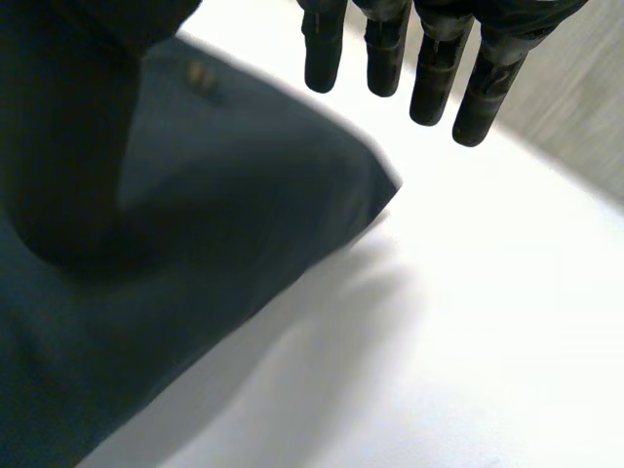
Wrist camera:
Input: i need the depth for point [565, 185]
In metres, please. No need to be exact. Answer in JSON.
Output: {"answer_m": 0.53}
Input: Which one is deeper in the image, point [471, 204] or point [523, 133]? Answer in JSON.
Output: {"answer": "point [523, 133]"}
Input: Straight-line distance, point [582, 109] to point [472, 384] in metres? No need to be exact. Answer in JSON.
Output: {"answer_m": 0.46}
Input: Judging from the image, how far is point [565, 185] from point [471, 204] in metres? No need to be exact. Answer in JSON.
Output: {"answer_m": 0.19}
Input: In this picture, how far from the camera is point [500, 260] in metres? No need to be exact. Answer in JSON.
Output: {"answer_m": 0.40}
Input: Given point [579, 384] and point [582, 109], return the one farther from the camera. Answer in JSON.
Output: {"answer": "point [582, 109]"}
